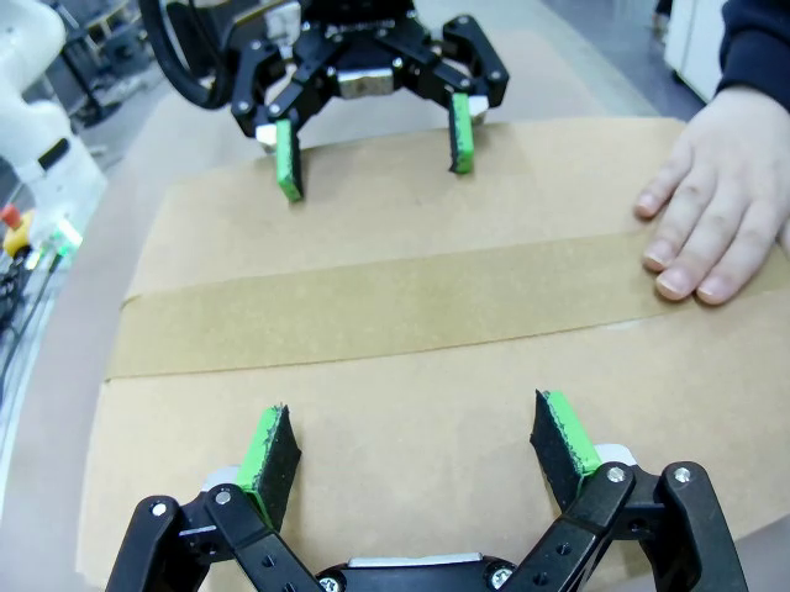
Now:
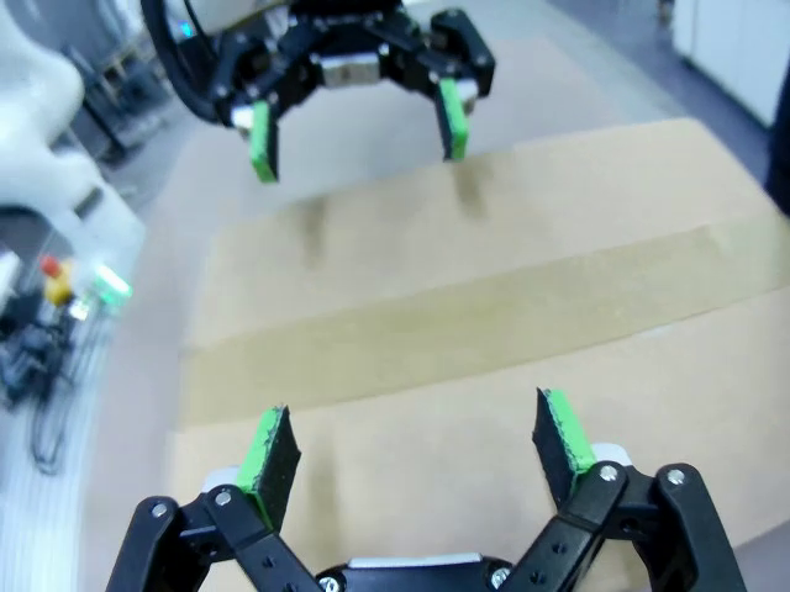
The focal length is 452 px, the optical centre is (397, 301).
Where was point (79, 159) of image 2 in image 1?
[51, 110]
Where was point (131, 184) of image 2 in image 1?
[102, 143]
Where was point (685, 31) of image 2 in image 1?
[677, 47]
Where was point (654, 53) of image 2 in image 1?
[643, 65]
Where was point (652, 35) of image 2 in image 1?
[644, 46]
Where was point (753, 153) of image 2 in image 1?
hidden
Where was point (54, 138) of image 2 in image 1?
[28, 86]
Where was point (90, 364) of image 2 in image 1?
[41, 317]
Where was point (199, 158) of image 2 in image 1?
[169, 116]
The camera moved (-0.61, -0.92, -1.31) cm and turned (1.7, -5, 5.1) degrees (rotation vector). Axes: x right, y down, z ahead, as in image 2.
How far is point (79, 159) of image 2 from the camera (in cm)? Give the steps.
In image 1: (51, 110)
Lens distortion: too large to triangulate
Estimated depth: about 49.1 cm
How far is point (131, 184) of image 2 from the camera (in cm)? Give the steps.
In image 1: (102, 143)
Lens distortion: too large to triangulate
Estimated depth: about 242.1 cm
